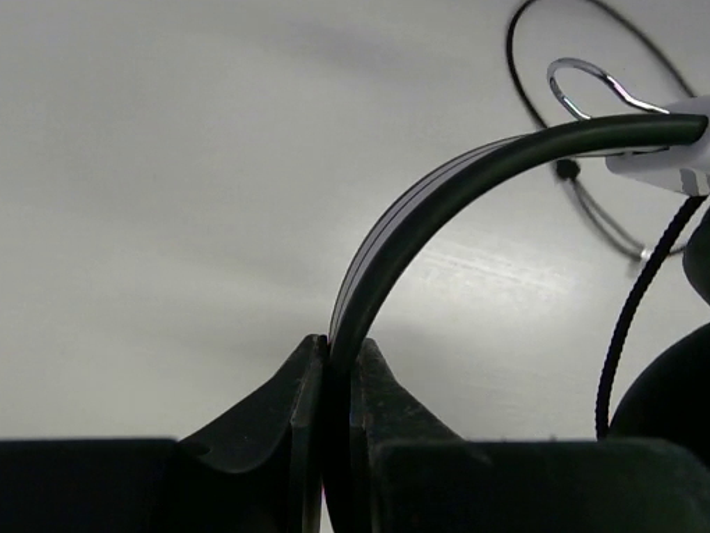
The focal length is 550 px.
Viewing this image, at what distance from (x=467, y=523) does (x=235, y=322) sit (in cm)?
34.7

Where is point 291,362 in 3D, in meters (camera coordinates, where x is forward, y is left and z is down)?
(0.120, 0.014, 0.021)

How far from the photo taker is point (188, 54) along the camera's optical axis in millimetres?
386

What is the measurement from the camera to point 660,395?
0.536 feet

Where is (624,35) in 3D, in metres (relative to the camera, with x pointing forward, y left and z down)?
(0.454, -0.224, -0.192)

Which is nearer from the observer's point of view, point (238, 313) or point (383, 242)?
point (383, 242)

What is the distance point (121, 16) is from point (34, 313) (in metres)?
0.21

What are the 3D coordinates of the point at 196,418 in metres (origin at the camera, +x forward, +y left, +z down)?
(0.352, 0.103, 0.099)

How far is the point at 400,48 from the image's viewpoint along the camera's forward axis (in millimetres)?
416

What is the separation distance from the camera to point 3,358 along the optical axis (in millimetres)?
338

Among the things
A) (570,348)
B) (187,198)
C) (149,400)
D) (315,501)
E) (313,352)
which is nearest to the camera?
(315,501)

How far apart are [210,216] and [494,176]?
0.28m

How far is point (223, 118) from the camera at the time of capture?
384 millimetres

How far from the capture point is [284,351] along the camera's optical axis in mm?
368

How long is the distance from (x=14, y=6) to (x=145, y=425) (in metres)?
0.29

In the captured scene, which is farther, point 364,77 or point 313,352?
point 364,77

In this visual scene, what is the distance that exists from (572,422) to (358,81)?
0.978ft

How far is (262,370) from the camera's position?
364mm

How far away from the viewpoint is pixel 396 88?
0.41m

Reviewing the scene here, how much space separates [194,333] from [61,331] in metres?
0.08

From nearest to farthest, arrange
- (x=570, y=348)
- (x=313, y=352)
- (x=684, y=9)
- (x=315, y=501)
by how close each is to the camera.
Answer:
(x=315, y=501) → (x=313, y=352) → (x=570, y=348) → (x=684, y=9)

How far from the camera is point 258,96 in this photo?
391 millimetres
